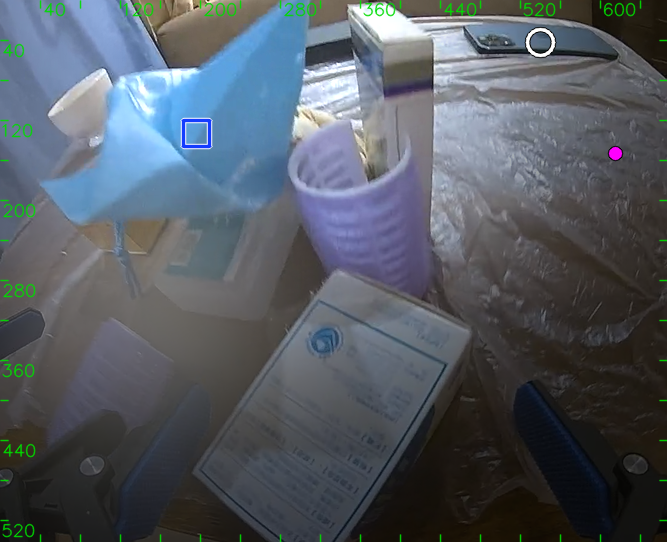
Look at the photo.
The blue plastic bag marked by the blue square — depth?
8.1 cm
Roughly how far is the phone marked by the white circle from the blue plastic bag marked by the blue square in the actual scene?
33.8 cm
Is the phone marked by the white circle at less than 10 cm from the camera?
no
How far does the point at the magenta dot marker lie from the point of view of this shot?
17.8 cm
